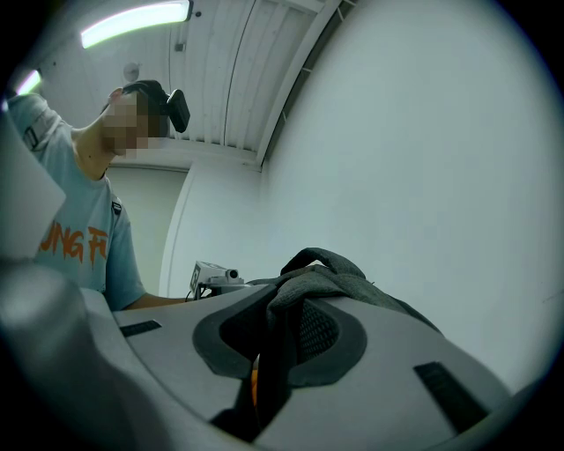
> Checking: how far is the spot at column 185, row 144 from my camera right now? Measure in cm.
165.3
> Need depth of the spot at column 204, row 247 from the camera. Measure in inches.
51.9
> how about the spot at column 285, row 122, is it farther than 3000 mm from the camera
No
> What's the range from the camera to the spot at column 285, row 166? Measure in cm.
121.9
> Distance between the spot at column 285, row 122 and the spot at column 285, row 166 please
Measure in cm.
72.7
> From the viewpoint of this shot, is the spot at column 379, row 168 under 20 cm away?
No
